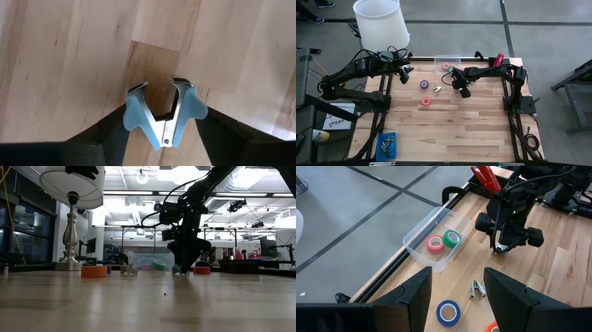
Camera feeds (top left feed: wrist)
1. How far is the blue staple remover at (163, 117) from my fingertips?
0.7 cm.
